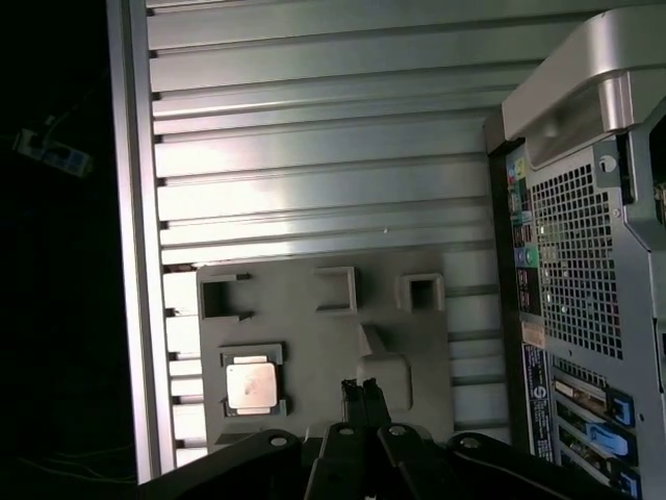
[request] Of the spot at pixel [645, 163] and the spot at pixel [363, 86], which one is farther from the camera?
[reply] spot at pixel [363, 86]
[request] Work out how far the grey plate at [302, 355] is from the cpu at [250, 383]. I need it in centimeters. Leave out the unit.
[reply] 5.0
[request] If I drew a straight line from the spot at pixel [645, 163] to the spot at pixel [363, 86], how long would it be (centimeters)? Leave out the unit.
[reply] 23.3
[request] What's the depth of the cpu at [250, 383] in this frame (centimeters)? Leave out the unit.
[reply] 35.0
[request] Which has more distance from the camera: the spot at pixel [131, 451] or the grey plate at [302, 355]?
[reply] spot at pixel [131, 451]
[request] Checking: how far is the spot at pixel [461, 257] from my camera right now (centimeters)? Leave out the unit.
[reply] 36.5
[request] What distance is the spot at pixel [81, 133] from the camera at (centimeters)? Leave out the unit.
[reply] 121.2
[request] I'd like the distance from the camera to the spot at pixel [558, 70]. I need it in centimeters. Leave out the unit.
[reply] 23.1
